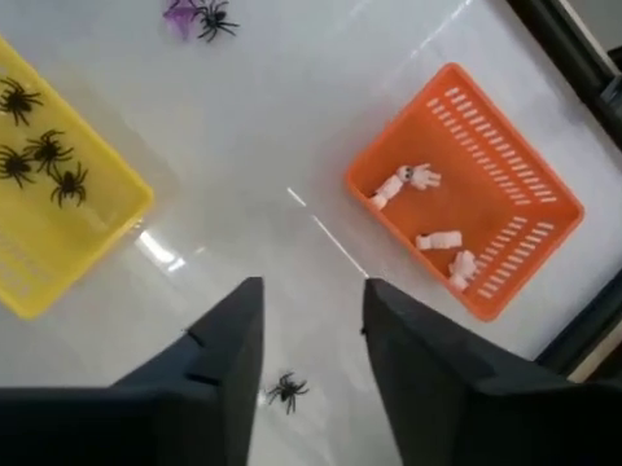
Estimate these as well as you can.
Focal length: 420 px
(1) depth from camera for the point at <22, 312>
[A] 7 in
[B] 10 in
Solution: B
(2) Tell me the distance from the camera to the black spider seen at <287, 388>.
[A] 14 in
[B] 118 in
[C] 57 in
[D] 28 in
Solution: A
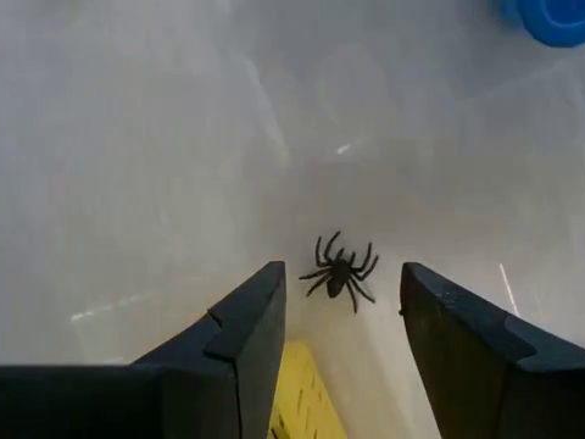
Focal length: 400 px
(3) depth from camera for the black spider trinket seen at <340, 271>
[A] 6 in
[B] 11 in
[C] 36 in
[D] 20 in
Solution: A
(4) Tell me the distance from the camera to the point at <458, 43>.
[A] 3 in
[B] 5 in
Solution: B
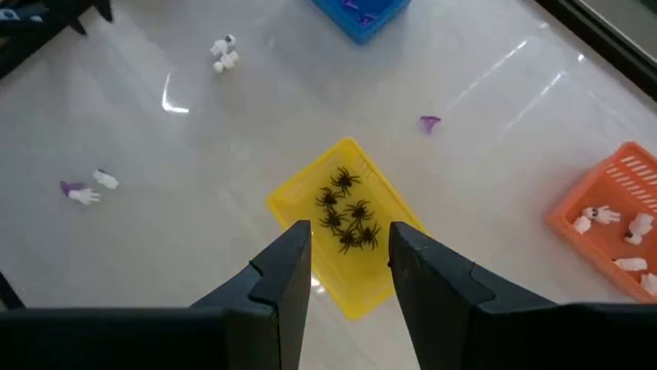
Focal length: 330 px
(5) depth from camera for the yellow basket seen at <344, 247>
[A] 32 in
[B] 70 in
[C] 15 in
[D] 7 in
Solution: C
(6) Tell me the distance from the camera to the point at <461, 36>.
[A] 17 in
[B] 24 in
Solution: A
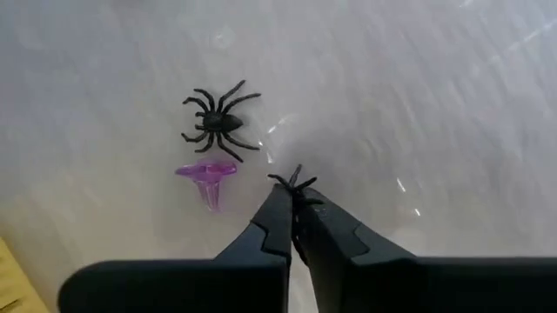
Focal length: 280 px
(7) depth from camera for the purple trinket seen at <207, 174>
[A] 8 in
[B] 1 in
[C] 4 in
[D] 3 in
Solution: C
(8) Tell me the distance from the camera to the larger black spider seen at <218, 122>.
[A] 6 in
[B] 3 in
[C] 10 in
[D] 4 in
Solution: D
